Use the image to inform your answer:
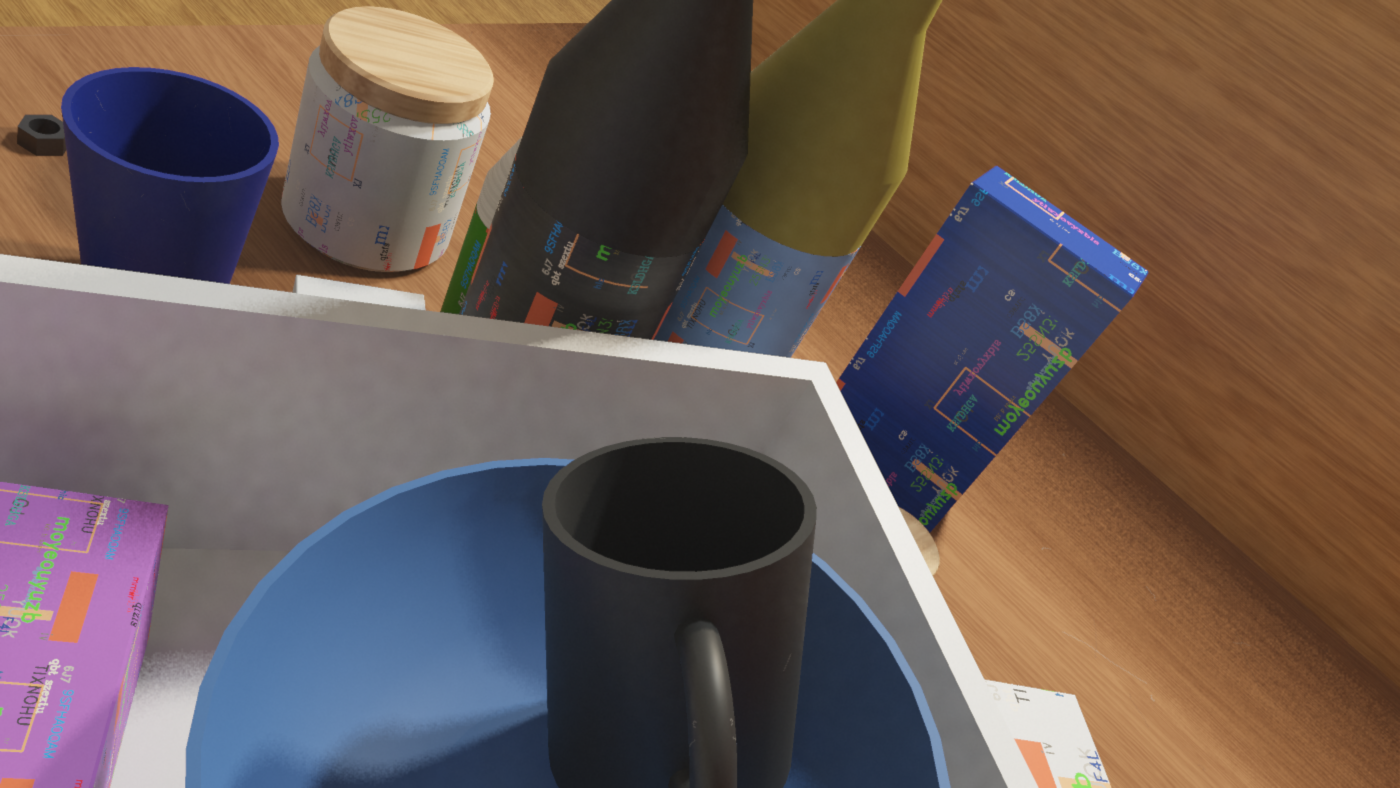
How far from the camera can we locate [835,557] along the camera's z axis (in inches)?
15.20

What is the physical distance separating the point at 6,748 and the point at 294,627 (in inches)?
2.63

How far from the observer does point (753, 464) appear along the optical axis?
0.28 meters

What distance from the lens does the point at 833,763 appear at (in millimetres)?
297

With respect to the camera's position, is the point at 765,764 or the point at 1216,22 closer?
the point at 765,764

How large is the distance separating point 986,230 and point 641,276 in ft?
0.64

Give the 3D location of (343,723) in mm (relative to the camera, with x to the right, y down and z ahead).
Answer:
(-95, 87, 280)

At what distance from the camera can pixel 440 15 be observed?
234.6 centimetres

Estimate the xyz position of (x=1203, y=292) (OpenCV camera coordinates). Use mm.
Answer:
(318, -64, 666)

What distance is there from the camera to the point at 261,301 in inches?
12.58

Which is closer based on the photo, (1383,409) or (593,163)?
(593,163)

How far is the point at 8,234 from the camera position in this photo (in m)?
0.46

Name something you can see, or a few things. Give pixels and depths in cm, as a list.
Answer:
- box (979, 339): 51.2 cm
- jar (385, 139): 48.1 cm

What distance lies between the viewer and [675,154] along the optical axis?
34.3 centimetres

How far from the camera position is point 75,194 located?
405 mm

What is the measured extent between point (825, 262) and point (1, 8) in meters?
1.86

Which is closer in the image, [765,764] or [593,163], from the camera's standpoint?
[765,764]

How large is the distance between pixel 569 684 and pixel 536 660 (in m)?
0.07
